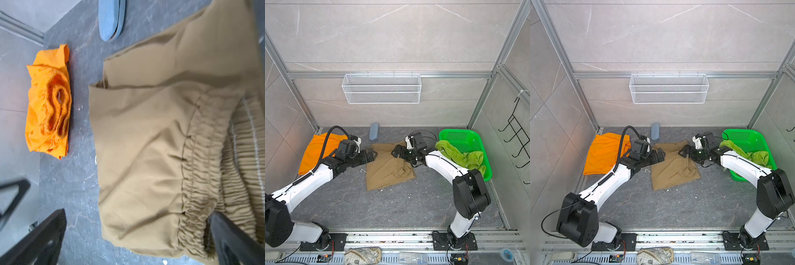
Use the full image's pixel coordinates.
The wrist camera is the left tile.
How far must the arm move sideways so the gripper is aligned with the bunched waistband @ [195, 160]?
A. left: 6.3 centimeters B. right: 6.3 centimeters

B

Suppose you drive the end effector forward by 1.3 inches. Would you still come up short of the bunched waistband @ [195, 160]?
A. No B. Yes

B

